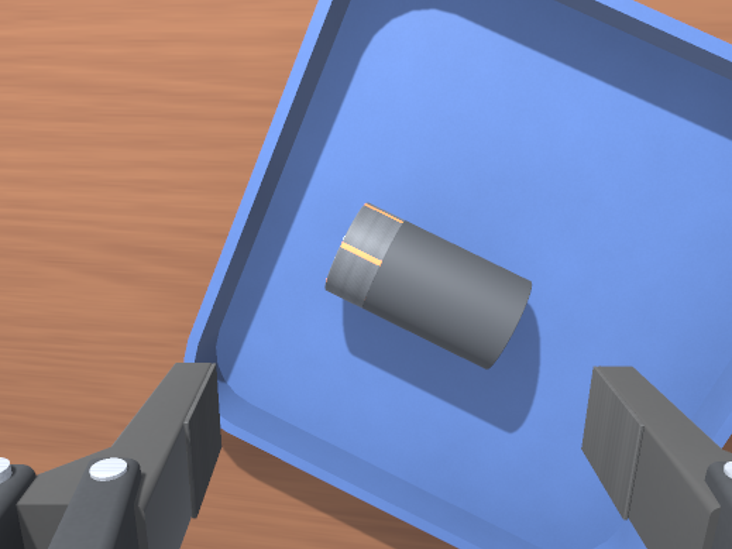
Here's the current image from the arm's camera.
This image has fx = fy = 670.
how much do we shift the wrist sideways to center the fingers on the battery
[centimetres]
1.3 cm right.
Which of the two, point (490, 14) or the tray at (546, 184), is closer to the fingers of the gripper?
The tray.
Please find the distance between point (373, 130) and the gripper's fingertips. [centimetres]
13.3 cm.
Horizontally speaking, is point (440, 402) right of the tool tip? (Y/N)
Y.
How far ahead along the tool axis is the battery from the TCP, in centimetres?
8.5 cm.
